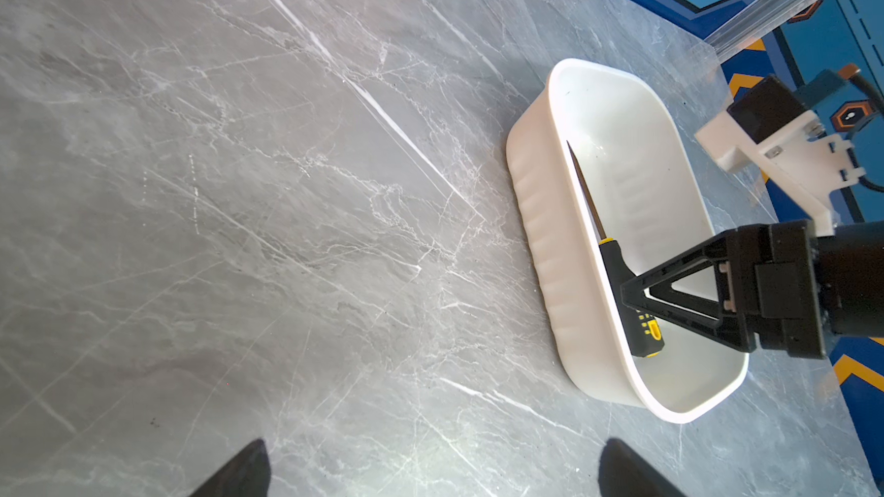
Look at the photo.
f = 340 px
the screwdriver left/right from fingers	Right: 17 centimeters.
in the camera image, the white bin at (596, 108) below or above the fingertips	Above.
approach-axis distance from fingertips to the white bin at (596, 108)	27 centimeters.
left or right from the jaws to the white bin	Right.
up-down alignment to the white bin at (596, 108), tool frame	Up: 7 centimeters.
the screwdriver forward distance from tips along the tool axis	16 centimeters.
